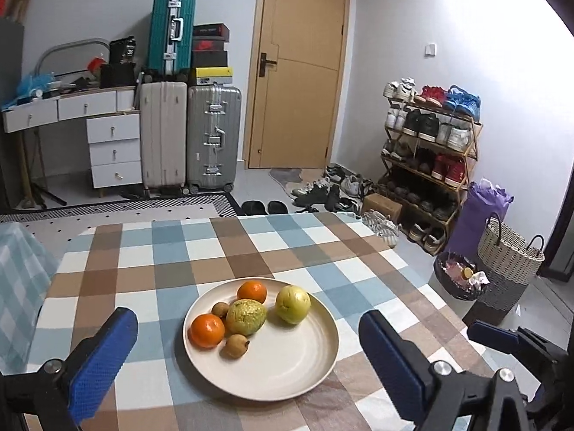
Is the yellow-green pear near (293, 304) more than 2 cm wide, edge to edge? yes
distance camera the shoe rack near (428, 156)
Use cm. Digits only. 138.6
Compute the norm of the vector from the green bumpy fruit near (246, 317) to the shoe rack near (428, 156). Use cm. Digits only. 169.9
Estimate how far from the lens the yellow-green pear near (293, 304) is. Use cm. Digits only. 33.4
